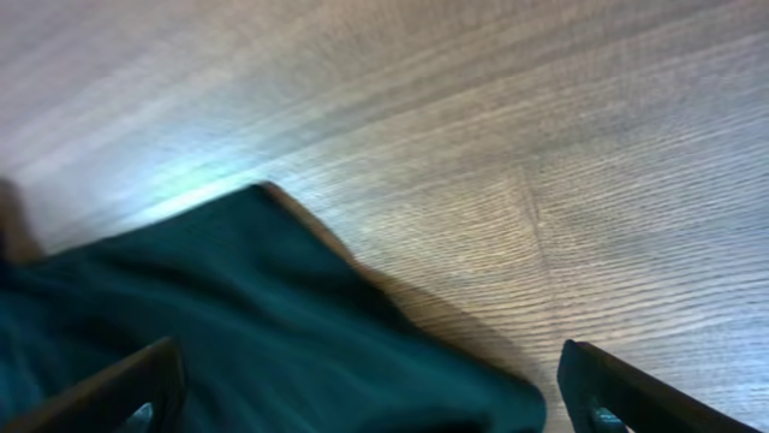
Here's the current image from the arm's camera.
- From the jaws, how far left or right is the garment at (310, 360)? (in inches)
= 1.8 left
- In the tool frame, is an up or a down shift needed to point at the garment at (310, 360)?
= down
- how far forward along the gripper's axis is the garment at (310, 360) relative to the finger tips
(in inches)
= 4.5
